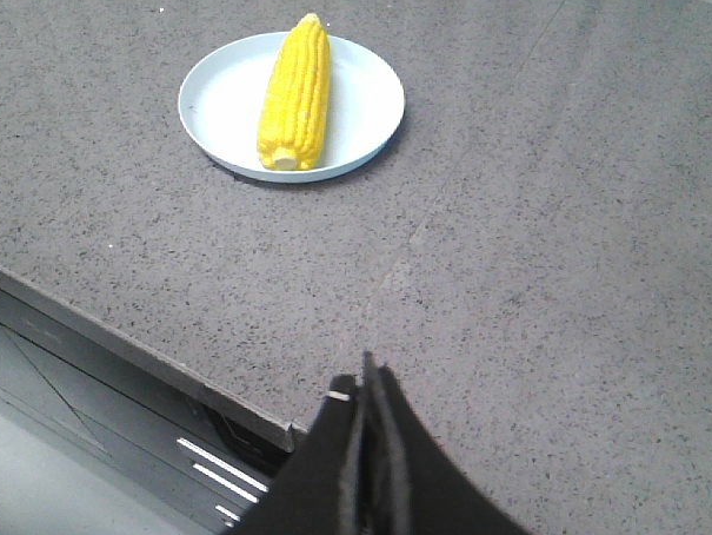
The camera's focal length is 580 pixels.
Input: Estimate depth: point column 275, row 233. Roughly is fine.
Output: about 414 millimetres
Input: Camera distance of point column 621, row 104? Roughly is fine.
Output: about 520 millimetres
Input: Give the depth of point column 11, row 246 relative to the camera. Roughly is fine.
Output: about 397 millimetres
